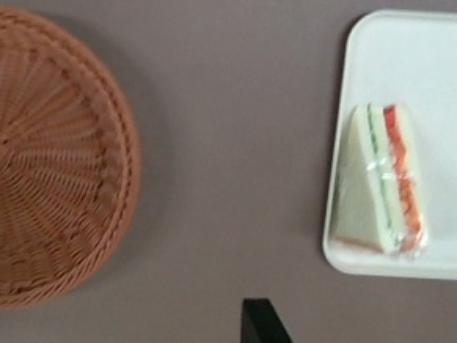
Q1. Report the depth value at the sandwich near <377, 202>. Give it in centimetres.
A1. 54.5 centimetres

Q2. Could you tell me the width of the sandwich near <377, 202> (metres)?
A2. 0.076 metres

